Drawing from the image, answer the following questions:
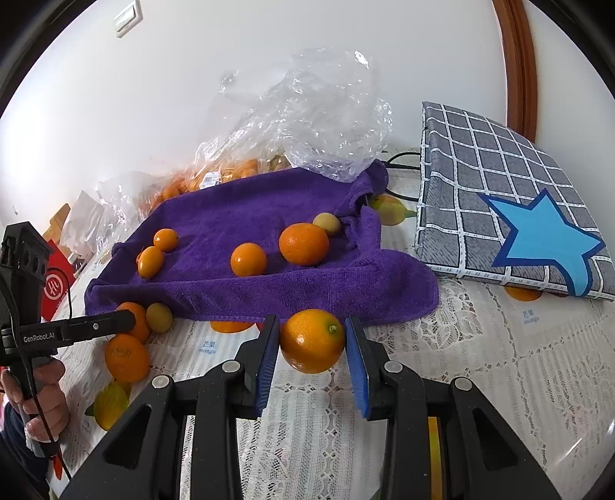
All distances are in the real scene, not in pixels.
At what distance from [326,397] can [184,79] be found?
1.926 feet

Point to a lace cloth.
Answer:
(480, 365)

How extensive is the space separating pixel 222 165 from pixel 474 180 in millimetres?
411

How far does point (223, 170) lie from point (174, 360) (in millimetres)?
336

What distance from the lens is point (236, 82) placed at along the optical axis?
35.6 cm

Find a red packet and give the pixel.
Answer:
[53,284]

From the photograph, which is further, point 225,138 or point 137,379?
point 225,138

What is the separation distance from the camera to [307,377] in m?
0.13

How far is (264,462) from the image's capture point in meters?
0.10

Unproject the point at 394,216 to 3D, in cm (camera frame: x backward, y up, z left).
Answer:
(-24.5, 4.9, -9.1)

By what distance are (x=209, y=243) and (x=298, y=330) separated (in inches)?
7.98

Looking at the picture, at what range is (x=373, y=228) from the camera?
0.17m

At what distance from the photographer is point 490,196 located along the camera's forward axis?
19.5 centimetres

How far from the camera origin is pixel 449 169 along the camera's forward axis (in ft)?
0.73

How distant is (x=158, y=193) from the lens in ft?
1.33

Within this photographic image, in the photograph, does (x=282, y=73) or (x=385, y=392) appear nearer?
(x=385, y=392)

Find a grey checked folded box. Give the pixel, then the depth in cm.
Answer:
(499,192), 19.5 cm

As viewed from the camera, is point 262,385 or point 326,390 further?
point 326,390

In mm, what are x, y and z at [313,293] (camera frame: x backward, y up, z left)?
(-147, -20, -1)

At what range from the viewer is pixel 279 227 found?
0.839ft
